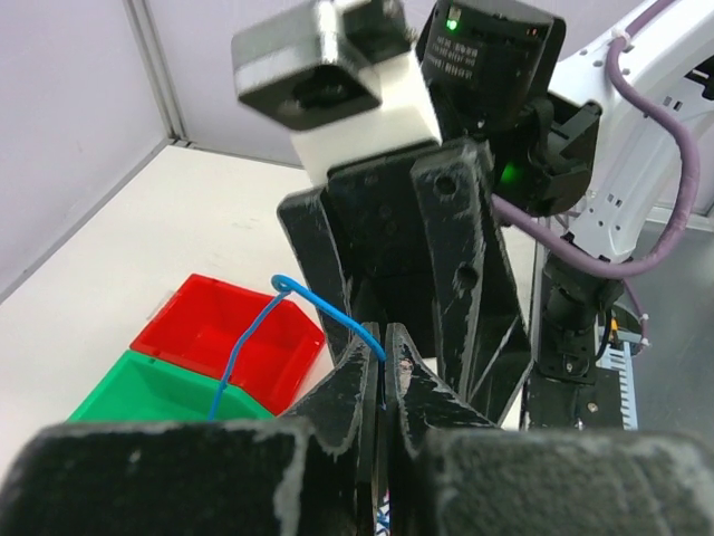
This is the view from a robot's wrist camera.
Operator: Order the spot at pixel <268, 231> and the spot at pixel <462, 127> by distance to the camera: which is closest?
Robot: the spot at pixel <462, 127>
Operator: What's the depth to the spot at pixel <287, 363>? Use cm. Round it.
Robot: 60 cm
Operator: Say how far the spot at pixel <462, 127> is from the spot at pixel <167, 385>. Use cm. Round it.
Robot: 44 cm
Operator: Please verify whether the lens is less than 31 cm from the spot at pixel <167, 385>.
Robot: no
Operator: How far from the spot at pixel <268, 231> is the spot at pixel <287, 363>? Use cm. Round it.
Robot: 25 cm
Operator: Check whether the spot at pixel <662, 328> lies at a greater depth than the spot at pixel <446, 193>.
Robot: yes
